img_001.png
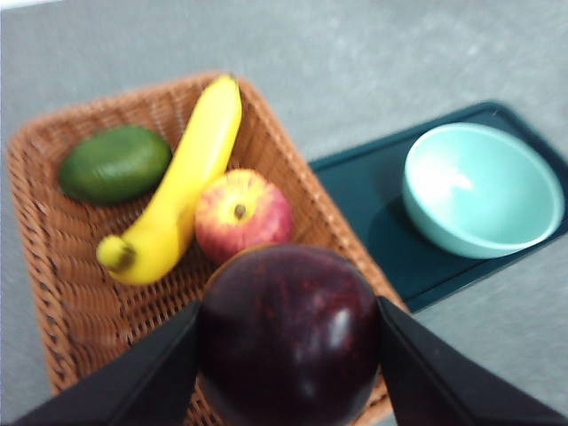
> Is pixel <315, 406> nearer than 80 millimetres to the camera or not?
Nope
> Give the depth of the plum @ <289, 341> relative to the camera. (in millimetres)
98 millimetres
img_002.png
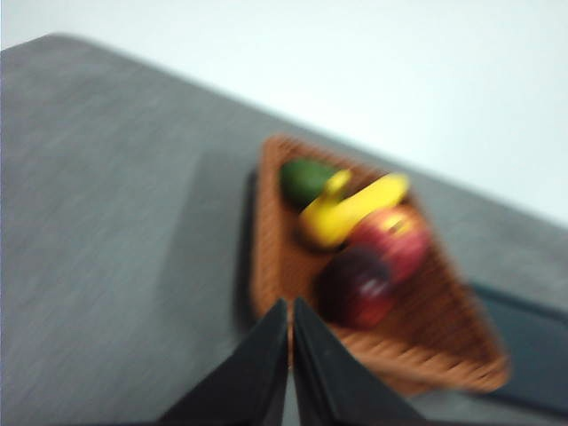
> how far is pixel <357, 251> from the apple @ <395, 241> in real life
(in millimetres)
47 millimetres
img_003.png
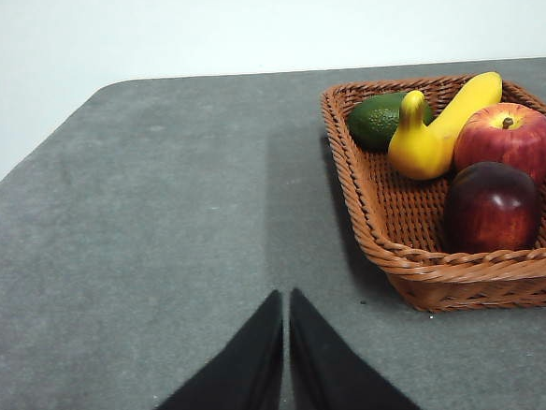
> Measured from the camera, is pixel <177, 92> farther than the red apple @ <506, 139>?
Yep
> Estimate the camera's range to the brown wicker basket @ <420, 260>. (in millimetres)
214 millimetres
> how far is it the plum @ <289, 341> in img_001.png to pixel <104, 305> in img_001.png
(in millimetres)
220 millimetres
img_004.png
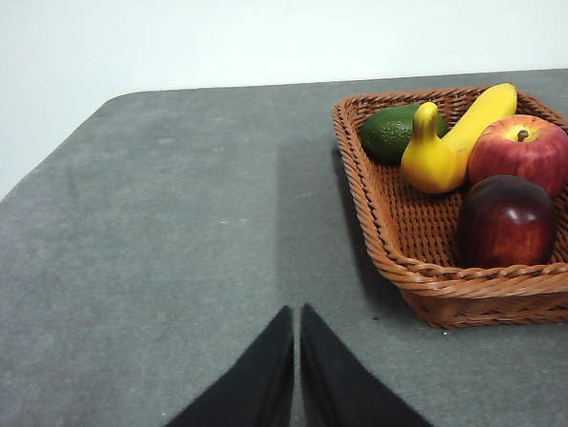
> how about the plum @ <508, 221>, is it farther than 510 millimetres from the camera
Nope
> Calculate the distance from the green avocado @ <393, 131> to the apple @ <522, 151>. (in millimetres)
121 millimetres
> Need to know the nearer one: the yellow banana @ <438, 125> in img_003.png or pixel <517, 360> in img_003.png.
Pixel <517, 360> in img_003.png
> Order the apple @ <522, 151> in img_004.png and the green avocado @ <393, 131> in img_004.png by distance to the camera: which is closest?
The apple
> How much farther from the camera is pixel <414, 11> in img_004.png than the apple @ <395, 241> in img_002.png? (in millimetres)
295 millimetres
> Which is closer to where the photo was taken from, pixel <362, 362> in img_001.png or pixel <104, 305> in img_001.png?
Pixel <362, 362> in img_001.png
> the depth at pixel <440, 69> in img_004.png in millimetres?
696 millimetres
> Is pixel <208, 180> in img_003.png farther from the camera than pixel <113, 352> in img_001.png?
Yep
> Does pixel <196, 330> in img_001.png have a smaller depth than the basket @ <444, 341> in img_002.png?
Yep
